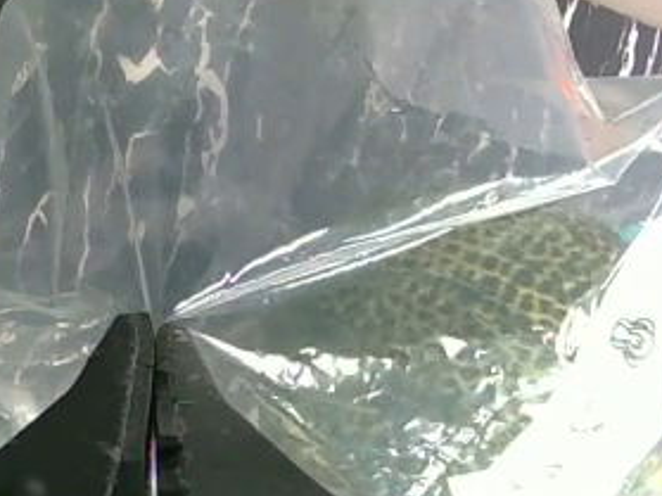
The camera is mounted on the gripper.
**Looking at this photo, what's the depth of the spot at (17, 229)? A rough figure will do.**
Close to 0.21 m.

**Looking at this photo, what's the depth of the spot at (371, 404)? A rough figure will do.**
Close to 0.15 m.

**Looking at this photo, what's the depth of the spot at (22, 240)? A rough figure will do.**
Close to 0.21 m.

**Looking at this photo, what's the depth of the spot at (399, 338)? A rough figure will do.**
Close to 0.15 m.

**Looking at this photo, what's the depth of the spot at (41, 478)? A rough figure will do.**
Close to 0.08 m.

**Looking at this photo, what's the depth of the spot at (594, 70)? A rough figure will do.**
Close to 0.57 m.

